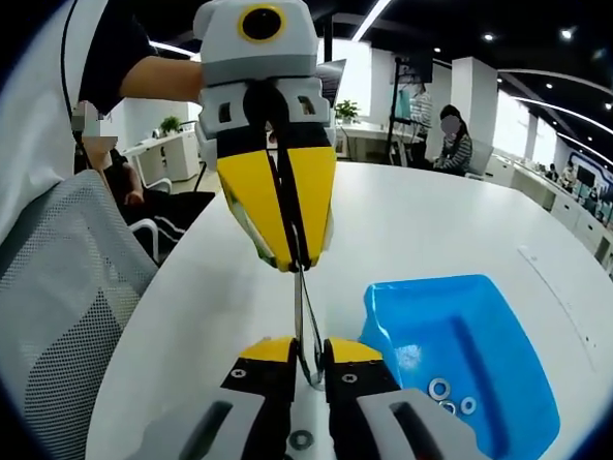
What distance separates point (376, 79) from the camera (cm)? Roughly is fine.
Approx. 337 centimeters
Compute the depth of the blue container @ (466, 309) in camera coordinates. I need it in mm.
Approx. 149 millimeters
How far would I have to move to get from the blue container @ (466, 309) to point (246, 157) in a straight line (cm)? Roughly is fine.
Approx. 21 centimeters
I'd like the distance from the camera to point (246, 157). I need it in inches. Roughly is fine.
Approx. 3 inches
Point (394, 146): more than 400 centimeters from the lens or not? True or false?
False
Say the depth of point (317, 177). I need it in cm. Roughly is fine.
Approx. 8 centimeters
